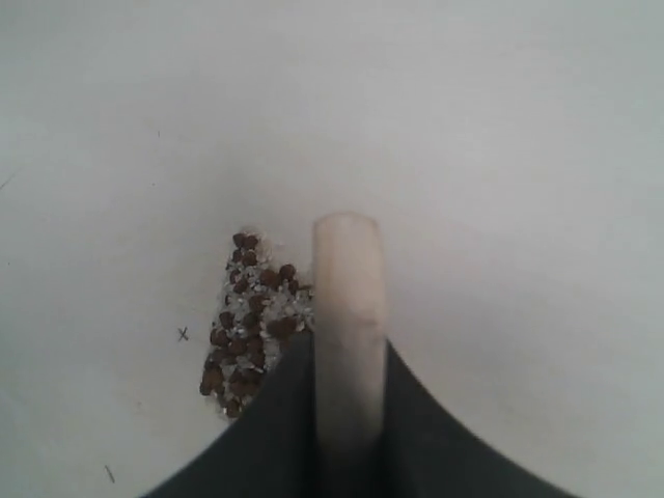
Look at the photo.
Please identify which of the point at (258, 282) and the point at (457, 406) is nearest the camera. The point at (258, 282) and the point at (457, 406) differ in depth, and the closer of them is the point at (457, 406).
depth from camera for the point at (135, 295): Seen from the camera, the point at (135, 295) lies at a depth of 31.1cm.
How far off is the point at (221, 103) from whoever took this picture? The z-distance from the camera to the point at (221, 103) is 27.7cm.
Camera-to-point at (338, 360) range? From where the picture was taken, the point at (338, 360) is about 7.8cm away.
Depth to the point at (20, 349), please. The distance from the camera to the point at (20, 349) is 41.0cm.
